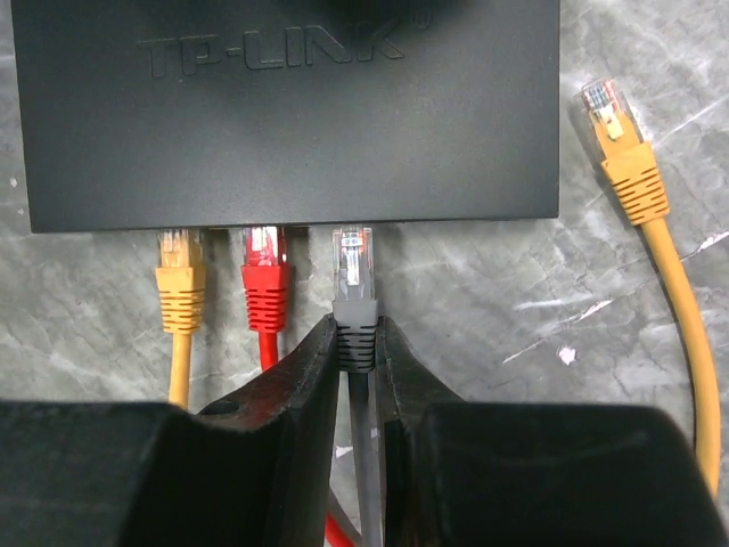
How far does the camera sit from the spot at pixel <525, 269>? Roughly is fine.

15 cm

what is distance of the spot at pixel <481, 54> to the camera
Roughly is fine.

12 cm

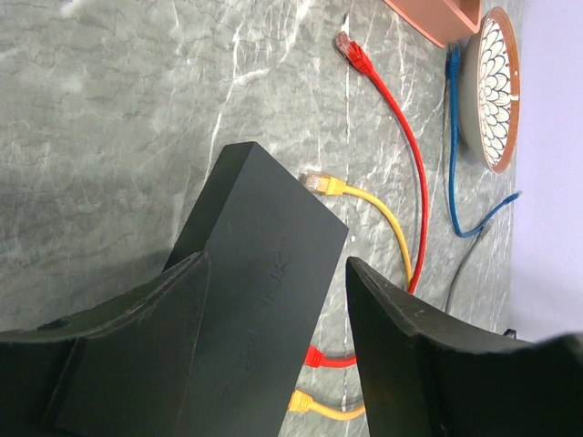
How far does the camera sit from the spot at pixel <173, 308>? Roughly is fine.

11 cm

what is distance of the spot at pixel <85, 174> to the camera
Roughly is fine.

15 cm

